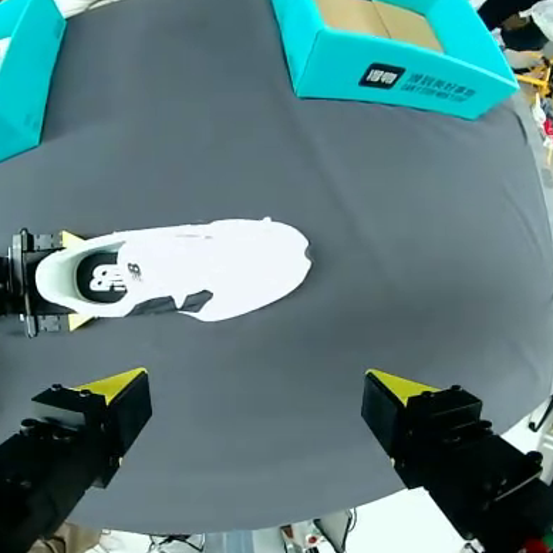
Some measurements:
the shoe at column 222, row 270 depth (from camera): 29.3 centimetres
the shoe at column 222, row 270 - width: 8.2 centimetres
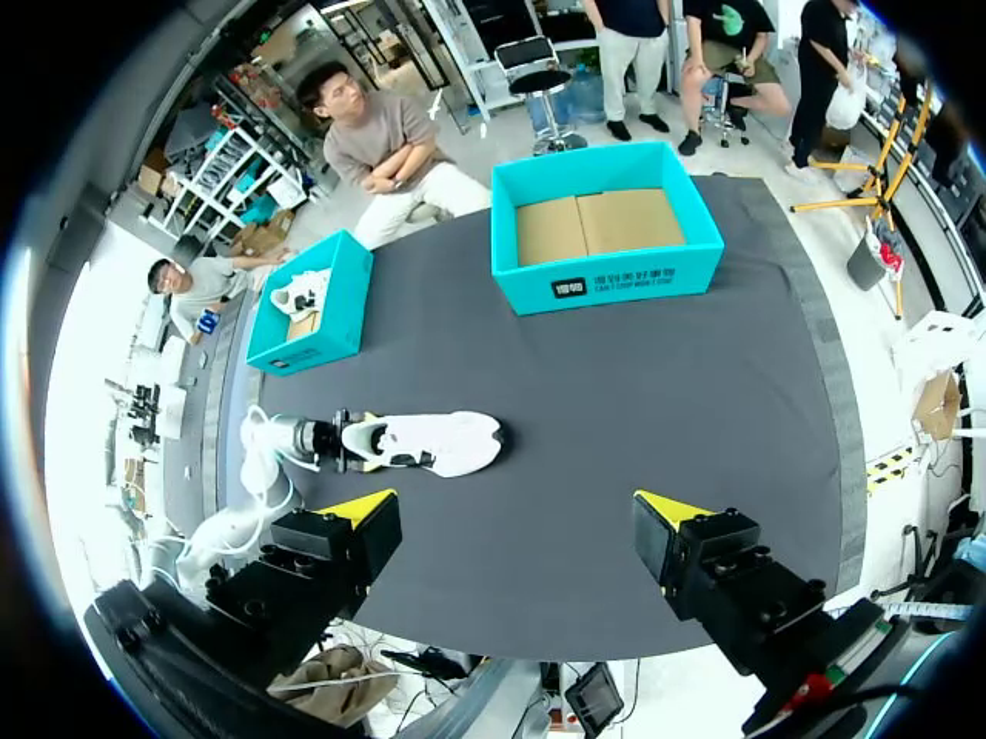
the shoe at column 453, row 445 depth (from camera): 50.5 centimetres
